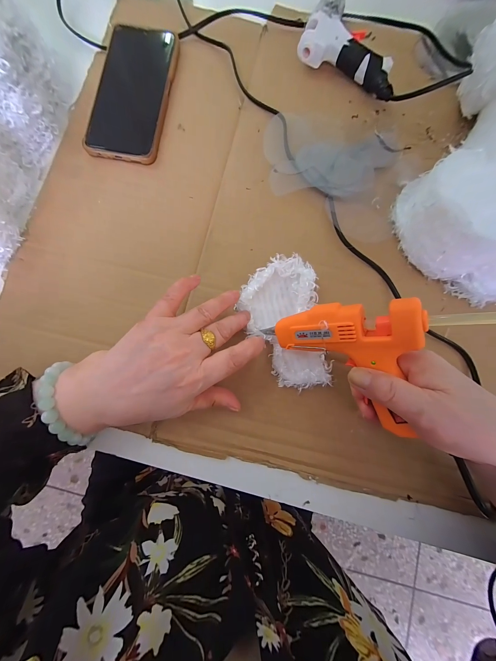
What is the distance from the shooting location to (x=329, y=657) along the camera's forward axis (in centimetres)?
16.1

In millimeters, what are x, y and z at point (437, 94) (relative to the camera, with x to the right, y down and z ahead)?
(233, -289, 296)

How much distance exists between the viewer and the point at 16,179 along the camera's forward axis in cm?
26.0

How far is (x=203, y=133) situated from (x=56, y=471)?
49.32 inches

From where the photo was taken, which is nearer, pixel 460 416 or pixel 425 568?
pixel 460 416

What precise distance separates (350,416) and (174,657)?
204mm

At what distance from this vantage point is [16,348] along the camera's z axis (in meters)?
0.249

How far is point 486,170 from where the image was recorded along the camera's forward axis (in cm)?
22.6

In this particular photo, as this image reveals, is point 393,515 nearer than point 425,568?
Yes

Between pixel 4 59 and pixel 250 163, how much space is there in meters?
0.242

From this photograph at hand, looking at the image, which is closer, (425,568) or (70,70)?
(70,70)

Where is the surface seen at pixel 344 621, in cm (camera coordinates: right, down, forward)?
(7.0, 21.1, 17.5)

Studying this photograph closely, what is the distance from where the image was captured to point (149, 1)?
310 millimetres

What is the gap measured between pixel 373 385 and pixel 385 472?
12.6 centimetres

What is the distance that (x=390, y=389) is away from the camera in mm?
169

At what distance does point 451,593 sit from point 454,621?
9.4cm

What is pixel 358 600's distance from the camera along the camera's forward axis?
0.192 meters

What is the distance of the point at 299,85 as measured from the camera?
297mm

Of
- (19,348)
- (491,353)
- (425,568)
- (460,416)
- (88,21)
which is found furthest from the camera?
(425,568)

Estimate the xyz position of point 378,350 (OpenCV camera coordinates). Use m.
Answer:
(0.096, 0.015, 0.178)

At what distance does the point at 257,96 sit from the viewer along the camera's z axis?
0.292 meters

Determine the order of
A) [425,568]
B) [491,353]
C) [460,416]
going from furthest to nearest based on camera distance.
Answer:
[425,568], [491,353], [460,416]

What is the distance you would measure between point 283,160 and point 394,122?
153mm
